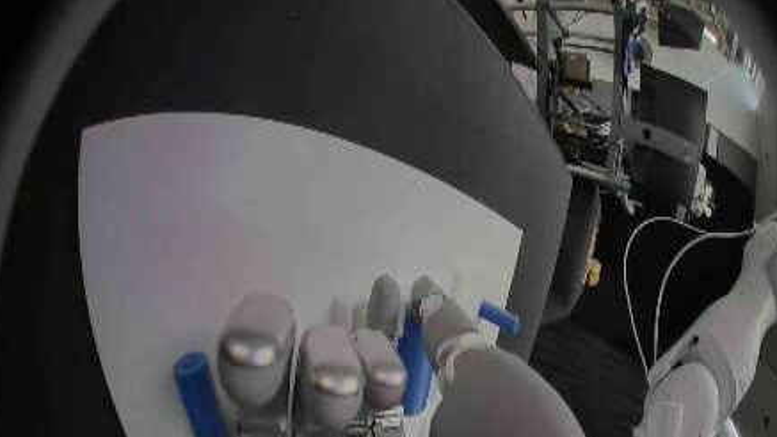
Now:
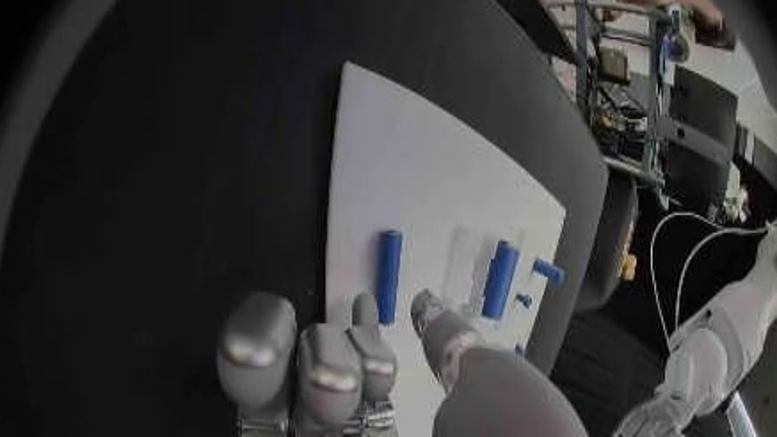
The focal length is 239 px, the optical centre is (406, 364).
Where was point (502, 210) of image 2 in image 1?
[422, 254]
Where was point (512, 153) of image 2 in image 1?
[436, 168]
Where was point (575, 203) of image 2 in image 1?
[535, 219]
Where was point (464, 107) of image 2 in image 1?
[332, 109]
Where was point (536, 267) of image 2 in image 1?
[483, 314]
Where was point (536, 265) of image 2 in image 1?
[482, 311]
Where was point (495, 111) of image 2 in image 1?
[397, 107]
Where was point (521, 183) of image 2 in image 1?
[454, 210]
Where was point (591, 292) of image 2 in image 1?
[556, 302]
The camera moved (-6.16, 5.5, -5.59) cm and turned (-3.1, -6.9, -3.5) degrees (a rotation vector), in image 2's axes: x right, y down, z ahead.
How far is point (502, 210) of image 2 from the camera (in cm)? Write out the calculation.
In image 1: (422, 254)
Lens distortion: too large to triangulate
Depth by eye ~ 20.8 cm
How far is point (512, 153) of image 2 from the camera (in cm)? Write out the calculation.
In image 1: (436, 168)
Lens distortion: too large to triangulate
Depth by eye ~ 18.8 cm
